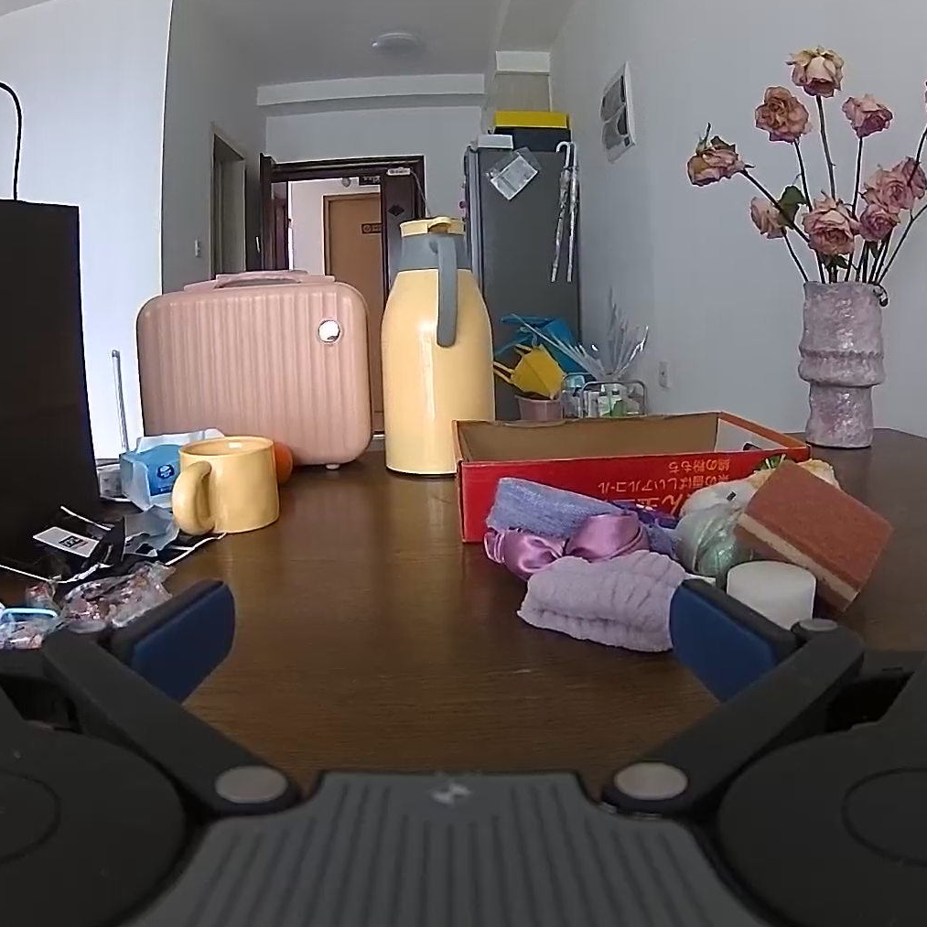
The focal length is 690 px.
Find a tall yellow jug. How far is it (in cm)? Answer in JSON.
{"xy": [436, 317], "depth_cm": 79.2}
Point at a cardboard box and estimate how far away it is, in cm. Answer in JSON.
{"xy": [653, 462], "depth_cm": 57.6}
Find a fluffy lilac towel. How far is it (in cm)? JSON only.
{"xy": [619, 603], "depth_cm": 36.9}
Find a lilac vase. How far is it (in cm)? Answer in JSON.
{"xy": [842, 351], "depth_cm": 86.1}
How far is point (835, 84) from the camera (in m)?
0.71
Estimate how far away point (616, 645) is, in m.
0.38
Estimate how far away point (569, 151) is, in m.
3.33
